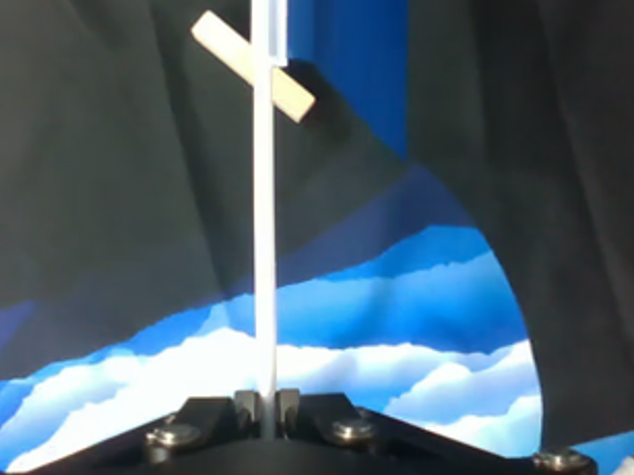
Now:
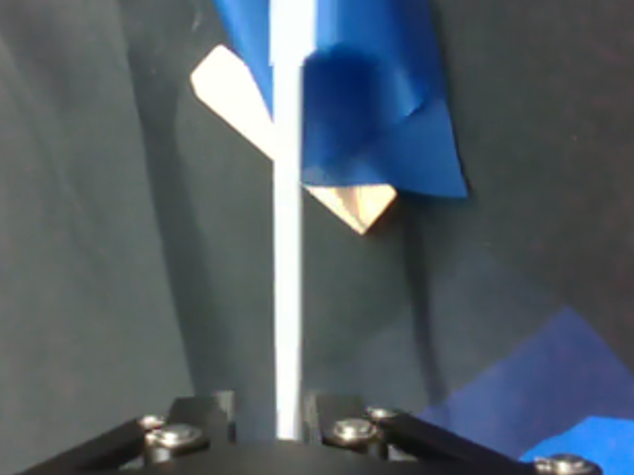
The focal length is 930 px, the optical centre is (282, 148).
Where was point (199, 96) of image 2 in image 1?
[198, 41]
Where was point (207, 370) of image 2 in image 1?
[205, 206]
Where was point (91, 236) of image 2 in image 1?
[133, 127]
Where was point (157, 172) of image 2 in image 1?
[172, 88]
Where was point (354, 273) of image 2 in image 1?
[293, 148]
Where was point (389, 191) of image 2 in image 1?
[312, 97]
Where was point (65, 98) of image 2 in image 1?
[112, 41]
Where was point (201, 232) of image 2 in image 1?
[199, 124]
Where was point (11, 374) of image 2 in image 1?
[89, 210]
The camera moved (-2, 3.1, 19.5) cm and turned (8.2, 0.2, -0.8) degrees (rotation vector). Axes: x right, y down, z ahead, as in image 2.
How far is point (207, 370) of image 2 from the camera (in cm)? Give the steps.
Same point in image 1: (205, 206)
Lens distortion: small
With the camera's turn undone = (205, 206) rotated by (-8.2, -0.2, 0.8) degrees = (198, 341)
Disparity in y = 341 − 370 = -29 px
Pixels from centre = 341 − 148 = 193 px
Depth = (focal length × move down − pixels from centre × move ahead) / disparity = (930 × 3.1 − 193 × 19.5) / (-29) = (2883 − 3763.5) / (-29) = -880.5 / (-29) = 30.4 cm
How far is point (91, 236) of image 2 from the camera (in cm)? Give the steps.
Same point in image 1: (133, 127)
Lens distortion: small
With the camera's turn undone = (133, 127) rotated by (-8.2, -0.2, 0.8) degrees = (128, 259)
Disparity in x = 128 − 91 = 37 px
Pixels from centre = 128 − 282 = -154 px
Depth = (focal length × move right − pixels from centre × move ahead) / disparity = (930 × (-2) − (-154) × 19.5) / 37 = (-1860 − (-3003)) / 37 = 1143 / 37 = 30.9 cm
